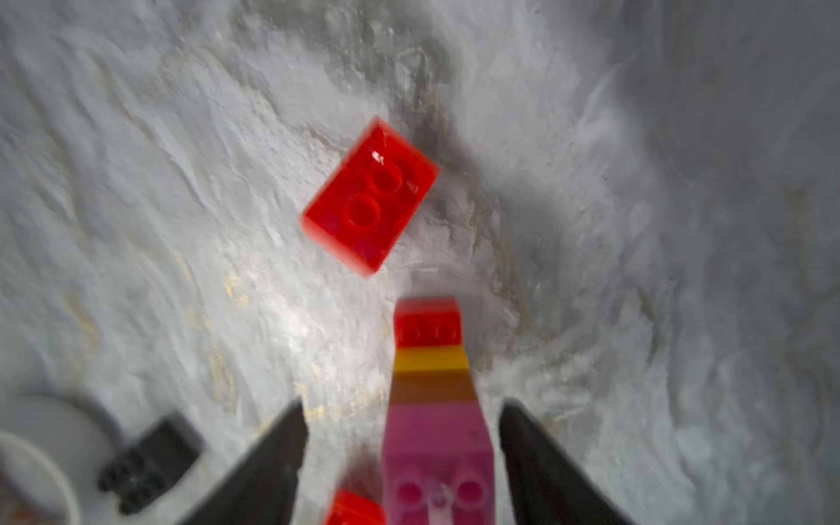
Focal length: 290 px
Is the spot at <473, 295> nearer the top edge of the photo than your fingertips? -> Yes.
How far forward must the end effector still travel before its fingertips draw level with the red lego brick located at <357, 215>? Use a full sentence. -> Projected onto the approach axis, the distance from the fingertips to the red lego brick located at <357, 215> comes to 0.046 meters.
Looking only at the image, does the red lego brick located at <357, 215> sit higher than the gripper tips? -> Yes.
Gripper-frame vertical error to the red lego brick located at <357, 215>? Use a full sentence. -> The TCP, moving up or down in the tool frame to center on the red lego brick located at <357, 215>, needs to go 0.050 meters up.
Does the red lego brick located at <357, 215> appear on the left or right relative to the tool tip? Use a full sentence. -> For alignment with the red lego brick located at <357, 215>, the direction of travel is left.
